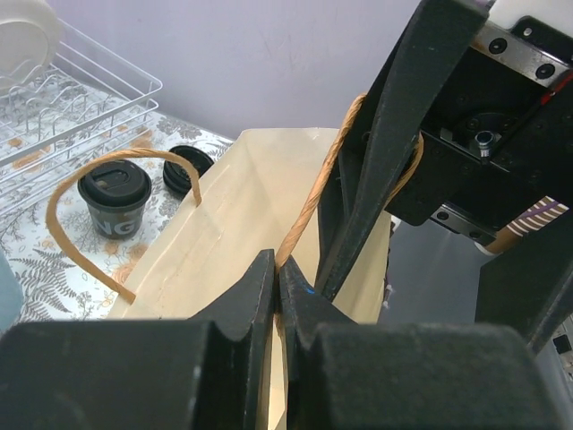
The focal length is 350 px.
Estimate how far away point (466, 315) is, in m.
0.639
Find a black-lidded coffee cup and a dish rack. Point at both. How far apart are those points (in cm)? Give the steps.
Black-lidded coffee cup: at (116, 188), depth ≈ 44.5 cm
Dish rack: at (88, 105), depth ≈ 68.3 cm
Difference in the image plane ≈ 24.9 cm
Depth difference = 68.3 - 44.5 = 23.8 cm
Total distance = √(difference in the image plane² + depth difference²) = √(24.9² + 23.8²) = 34.4 cm
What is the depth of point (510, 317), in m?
0.142
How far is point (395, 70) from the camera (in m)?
0.127
